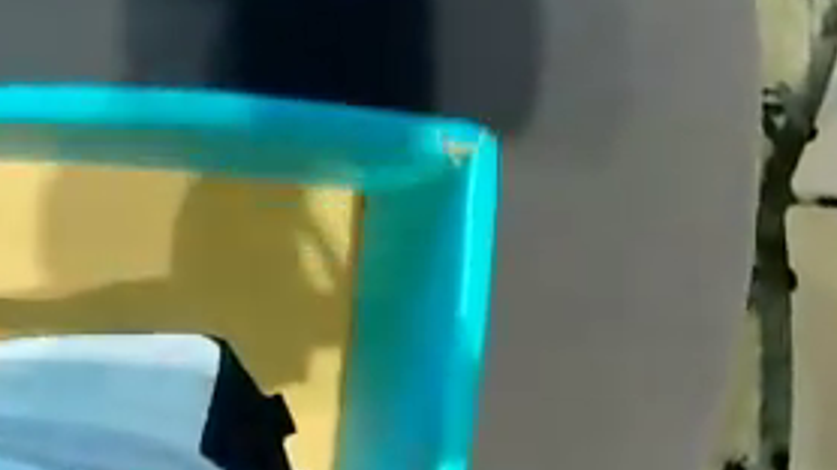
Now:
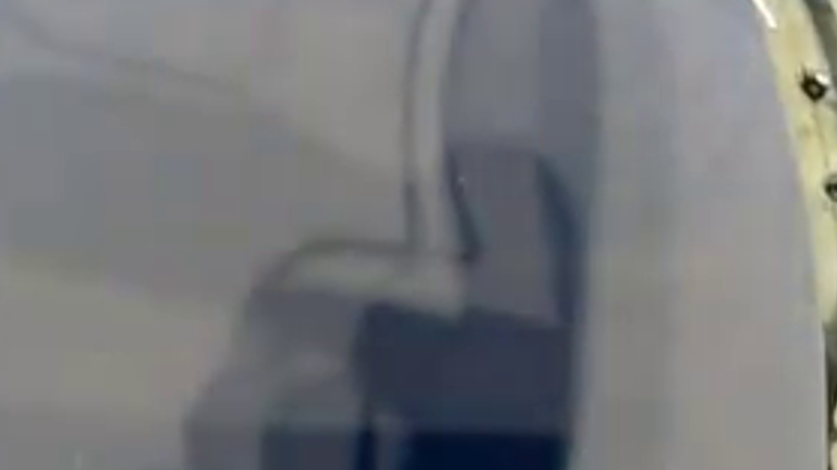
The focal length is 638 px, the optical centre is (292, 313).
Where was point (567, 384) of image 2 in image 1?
out of view
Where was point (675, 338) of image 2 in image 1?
out of view
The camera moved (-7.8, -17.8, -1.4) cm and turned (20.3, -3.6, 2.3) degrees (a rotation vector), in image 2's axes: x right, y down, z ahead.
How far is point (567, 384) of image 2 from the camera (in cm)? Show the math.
Match in image 1: out of view, so can't triangulate
Depth ≈ 32.9 cm
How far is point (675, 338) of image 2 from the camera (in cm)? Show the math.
Match in image 1: out of view, so can't triangulate
Depth ≈ 33.4 cm
